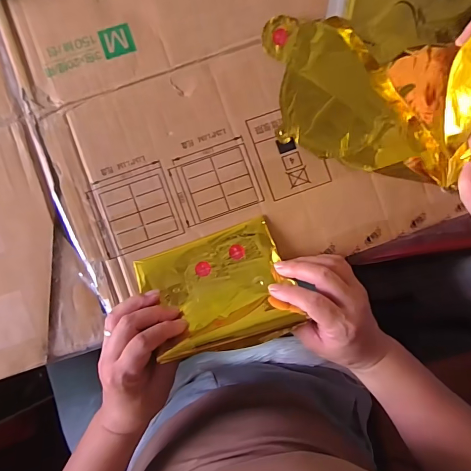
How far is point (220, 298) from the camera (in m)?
0.350
